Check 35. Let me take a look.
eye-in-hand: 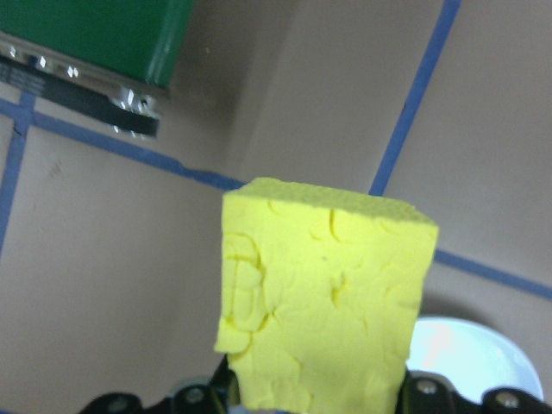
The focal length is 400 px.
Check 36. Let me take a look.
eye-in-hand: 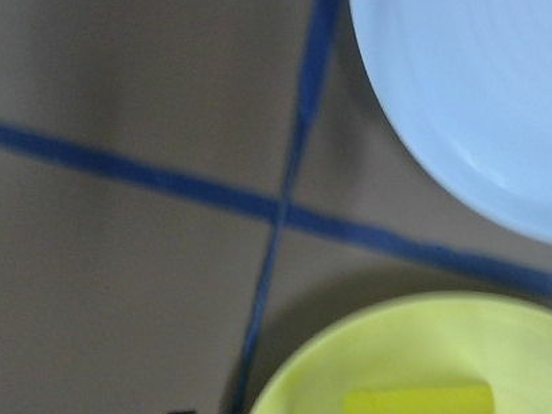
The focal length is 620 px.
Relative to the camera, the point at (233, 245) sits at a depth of 27 cm.
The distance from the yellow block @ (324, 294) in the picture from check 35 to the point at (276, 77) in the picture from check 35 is 18 cm.
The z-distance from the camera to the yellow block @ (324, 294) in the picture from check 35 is 11 cm.
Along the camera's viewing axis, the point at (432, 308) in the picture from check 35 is 30 cm out.
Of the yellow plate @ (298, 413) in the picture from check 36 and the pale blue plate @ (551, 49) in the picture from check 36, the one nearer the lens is the pale blue plate.
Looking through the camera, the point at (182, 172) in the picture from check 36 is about 27 cm away.
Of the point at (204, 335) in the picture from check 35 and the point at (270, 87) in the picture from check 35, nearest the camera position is the point at (270, 87) in the picture from check 35.
